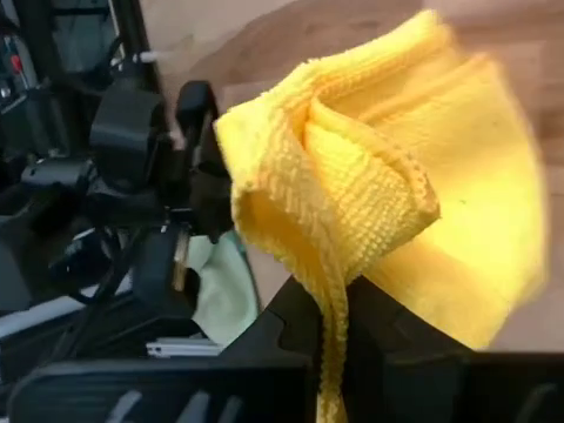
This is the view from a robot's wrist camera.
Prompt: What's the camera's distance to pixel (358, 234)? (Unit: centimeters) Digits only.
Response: 8.3

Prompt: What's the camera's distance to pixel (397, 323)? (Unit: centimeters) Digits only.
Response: 6.7

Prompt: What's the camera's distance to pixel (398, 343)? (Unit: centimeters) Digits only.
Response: 6.1

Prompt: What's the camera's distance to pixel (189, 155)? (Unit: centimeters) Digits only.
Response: 24.9

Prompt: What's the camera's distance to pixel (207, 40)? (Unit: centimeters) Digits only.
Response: 36.2

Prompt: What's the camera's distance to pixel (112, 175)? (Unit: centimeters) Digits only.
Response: 22.0

